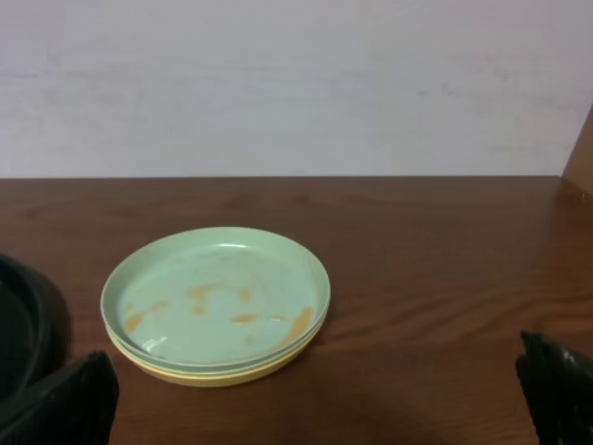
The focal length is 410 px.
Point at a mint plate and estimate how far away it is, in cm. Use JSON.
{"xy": [218, 294], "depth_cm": 35.7}
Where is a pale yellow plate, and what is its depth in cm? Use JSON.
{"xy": [203, 379], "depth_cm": 27.7}
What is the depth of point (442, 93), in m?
0.59
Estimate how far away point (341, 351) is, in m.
0.33
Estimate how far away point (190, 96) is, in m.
0.55
